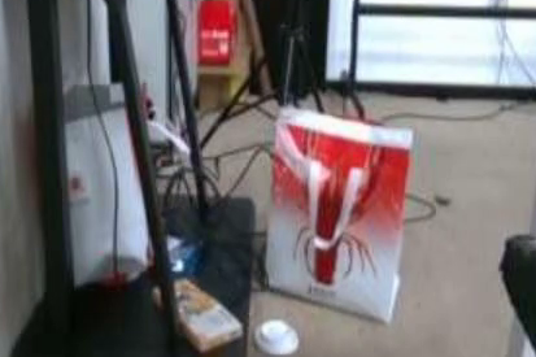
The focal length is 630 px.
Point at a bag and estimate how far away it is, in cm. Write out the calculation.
Position in the image: (340, 169)
Edge pixels: (271, 209), (403, 221)
Apparent size = √((403 − 271)² + (221 − 209)²) = 133 px
Real size ≈ 27.8 cm
Depth = focal length × real size / apparent size = 630 × 27.8 / 133 = 131.7 cm
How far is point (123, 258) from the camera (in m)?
1.214
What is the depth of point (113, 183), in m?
1.180
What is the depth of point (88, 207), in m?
1.168
